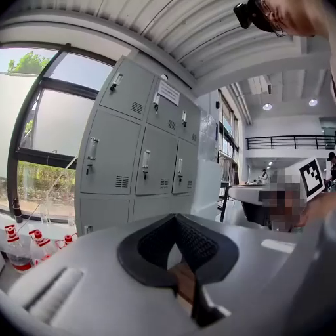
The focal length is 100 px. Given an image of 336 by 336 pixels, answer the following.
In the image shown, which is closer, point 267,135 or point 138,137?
point 138,137

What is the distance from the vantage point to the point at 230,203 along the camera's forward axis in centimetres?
288.0

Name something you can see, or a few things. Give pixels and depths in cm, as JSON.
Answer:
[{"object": "lockers", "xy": [138, 158], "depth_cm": 58.0}]

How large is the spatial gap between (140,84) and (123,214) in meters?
0.83

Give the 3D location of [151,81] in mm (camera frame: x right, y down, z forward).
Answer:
(-130, -637, 589)

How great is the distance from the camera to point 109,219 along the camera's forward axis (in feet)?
1.57

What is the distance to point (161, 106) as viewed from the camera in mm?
659

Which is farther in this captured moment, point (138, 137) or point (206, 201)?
point (206, 201)

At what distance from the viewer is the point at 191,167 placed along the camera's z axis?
35.34 inches

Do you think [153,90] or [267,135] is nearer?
[153,90]

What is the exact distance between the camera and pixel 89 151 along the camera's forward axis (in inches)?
16.23

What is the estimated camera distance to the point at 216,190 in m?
1.17

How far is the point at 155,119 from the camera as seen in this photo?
0.64m

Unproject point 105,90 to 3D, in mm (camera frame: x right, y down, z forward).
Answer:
(-355, -426, 419)

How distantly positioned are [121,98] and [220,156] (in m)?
2.54

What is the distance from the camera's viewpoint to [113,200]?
0.50m

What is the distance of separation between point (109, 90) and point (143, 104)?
0.23 m

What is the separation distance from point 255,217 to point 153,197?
58.4 centimetres
